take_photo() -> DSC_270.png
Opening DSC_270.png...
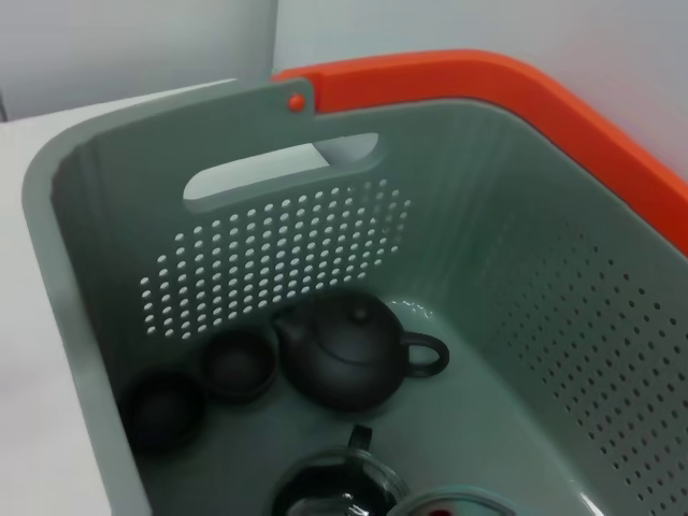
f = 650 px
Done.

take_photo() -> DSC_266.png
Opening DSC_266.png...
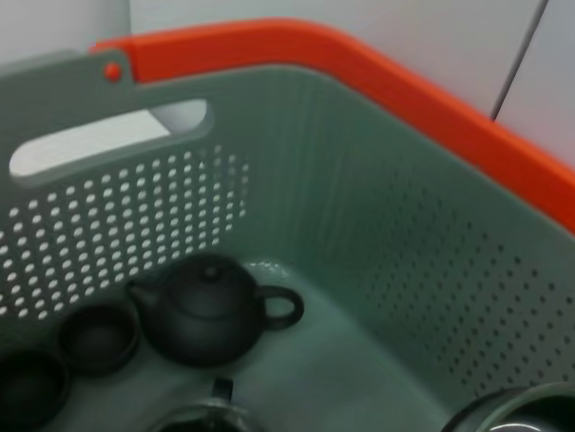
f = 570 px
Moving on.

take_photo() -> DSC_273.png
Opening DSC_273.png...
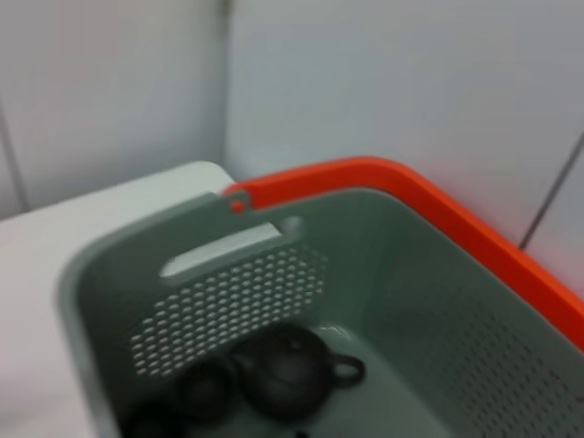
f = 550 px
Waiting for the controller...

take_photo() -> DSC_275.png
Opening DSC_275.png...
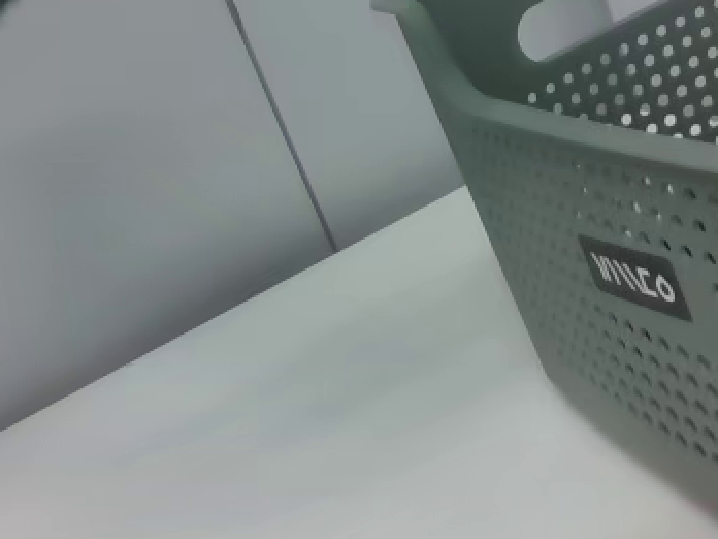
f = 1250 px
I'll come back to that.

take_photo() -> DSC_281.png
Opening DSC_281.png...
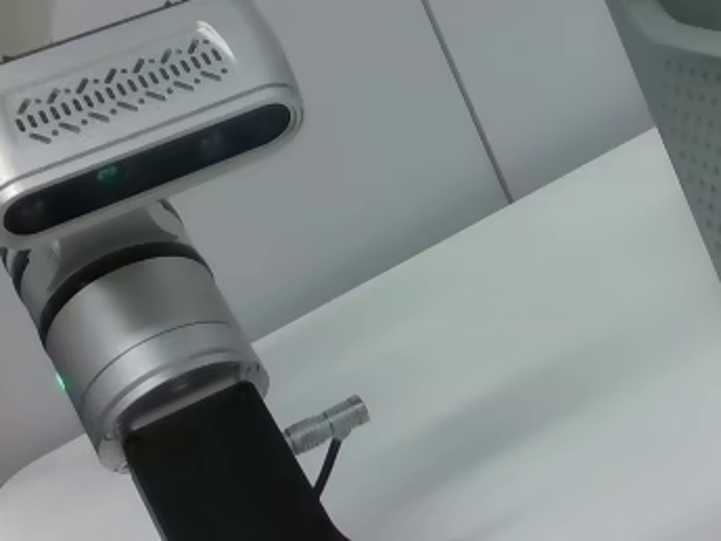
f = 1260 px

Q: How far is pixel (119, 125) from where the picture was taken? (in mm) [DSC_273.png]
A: 642 millimetres
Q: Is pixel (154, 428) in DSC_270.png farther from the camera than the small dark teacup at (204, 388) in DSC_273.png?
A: No
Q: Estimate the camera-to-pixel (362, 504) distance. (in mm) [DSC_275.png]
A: 561 millimetres
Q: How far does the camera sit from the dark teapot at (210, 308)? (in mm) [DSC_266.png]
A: 331 millimetres
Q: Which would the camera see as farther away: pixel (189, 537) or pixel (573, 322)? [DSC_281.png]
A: Pixel (573, 322)
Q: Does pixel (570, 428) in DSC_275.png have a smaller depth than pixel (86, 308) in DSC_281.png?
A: No
